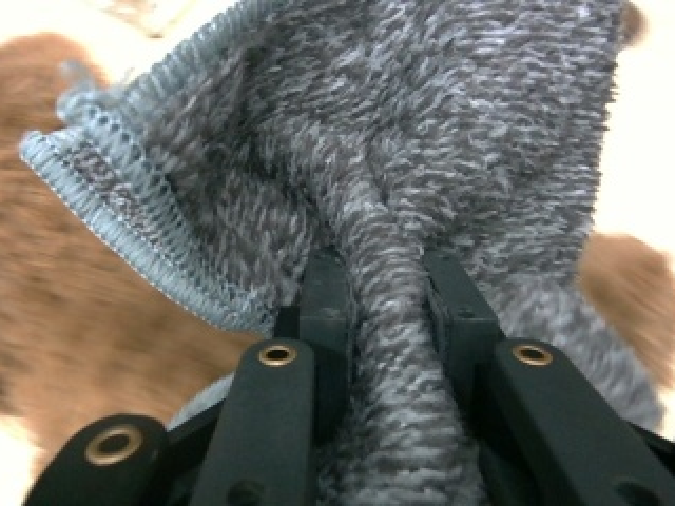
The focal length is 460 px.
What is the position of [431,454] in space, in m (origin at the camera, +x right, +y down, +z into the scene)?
(0.015, 0.032, 0.072)

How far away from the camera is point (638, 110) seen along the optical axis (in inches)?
10.32

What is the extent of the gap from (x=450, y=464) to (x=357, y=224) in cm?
5.7

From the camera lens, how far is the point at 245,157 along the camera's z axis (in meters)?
0.143

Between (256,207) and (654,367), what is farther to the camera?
(654,367)

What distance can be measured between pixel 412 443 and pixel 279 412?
0.083 ft

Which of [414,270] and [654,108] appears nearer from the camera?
[414,270]

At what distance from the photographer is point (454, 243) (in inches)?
5.05

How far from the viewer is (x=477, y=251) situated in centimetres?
13.4

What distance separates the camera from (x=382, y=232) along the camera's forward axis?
0.346 feet

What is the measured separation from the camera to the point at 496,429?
7.1cm

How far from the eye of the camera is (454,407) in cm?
7.8

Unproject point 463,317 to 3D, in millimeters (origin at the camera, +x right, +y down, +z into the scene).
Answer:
(21, 11, 78)

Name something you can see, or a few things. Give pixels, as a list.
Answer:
- grey knitted garment (399,135)

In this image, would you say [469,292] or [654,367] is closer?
[469,292]

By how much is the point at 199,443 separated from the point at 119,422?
0.012 meters

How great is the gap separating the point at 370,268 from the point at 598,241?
186mm

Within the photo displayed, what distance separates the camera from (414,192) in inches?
4.75
